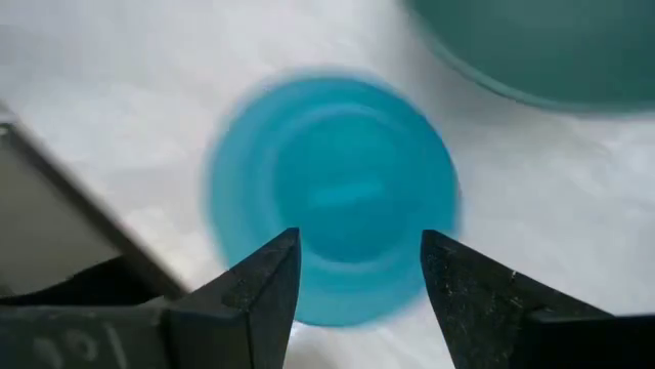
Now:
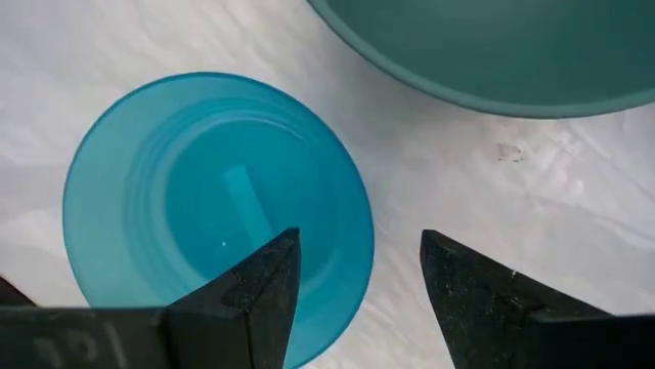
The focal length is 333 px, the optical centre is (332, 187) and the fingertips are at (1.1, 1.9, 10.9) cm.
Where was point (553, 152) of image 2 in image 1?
[643, 155]
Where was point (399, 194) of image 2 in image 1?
[487, 189]
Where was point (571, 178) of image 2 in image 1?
out of view
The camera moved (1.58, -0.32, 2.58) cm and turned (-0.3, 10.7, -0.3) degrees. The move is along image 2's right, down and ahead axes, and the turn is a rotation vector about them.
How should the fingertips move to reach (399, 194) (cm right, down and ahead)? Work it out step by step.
Match in image 1: (487, 189)
Lens distortion: small
With the camera's turn undone = (487, 189) rotated by (0.3, -10.7, 0.3) degrees = (417, 188)
Disparity in x = 417 − 399 = 18 px
Pixels from centre = 417 − 332 = 85 px
Depth = (focal length × move right − pixels from centre × move ahead) ÷ disparity = (333 × 1.58 − 85 × 2.58) ÷ 18 = (526.14 − 219.3) ÷ 18 = 306.84 ÷ 18 = 17.0 cm
Right of the camera = (x − centre x) × depth ÷ focal length = (399 − 332) × 17.0 ÷ 333 = 3.4 cm
Down from the camera = (y − centre y) × depth ÷ focal length = (194 − 187) × 17.0 ÷ 333 = 0.4 cm
From the fingertips = (right, down, depth) − fingertips = (3.4, 0.4, 17.0) − (1.1, 1.9, 10.9) = (2.3, -1.5, 6.1) cm
If I closed now, would that point be between the fingertips? no
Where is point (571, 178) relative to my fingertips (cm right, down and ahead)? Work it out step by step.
Match in image 1: out of view, so can't triangulate
Estimated depth ≈ 15.9 cm
Right of the camera ≈ 11.6 cm
Down from the camera ≈ -0.4 cm
From the fingertips = (right, down, depth) − fingertips = (11.6, -0.4, 15.9) − (1.1, 1.9, 10.9) = (10.5, -2.3, 5.0) cm
If I closed now, would that point be between the fingertips? no
